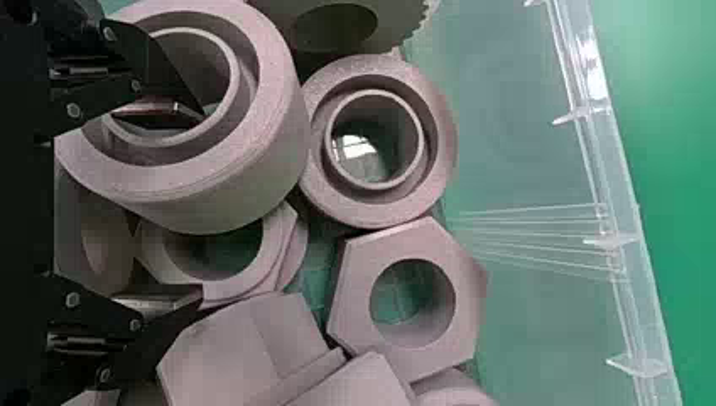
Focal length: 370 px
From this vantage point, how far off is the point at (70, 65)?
Approximately 4.4 inches.
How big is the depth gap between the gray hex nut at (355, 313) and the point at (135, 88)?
The gray hex nut at (355, 313) sits 3.3 inches further back.
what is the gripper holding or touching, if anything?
it doesn't seem to be holding anything, though its upper finger is over the opening of a big gray ring-shaped part and may be touching it.
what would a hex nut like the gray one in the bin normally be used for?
it's normally screwed onto a bolt or threaded pipe to fasten things together.
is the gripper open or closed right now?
it's open
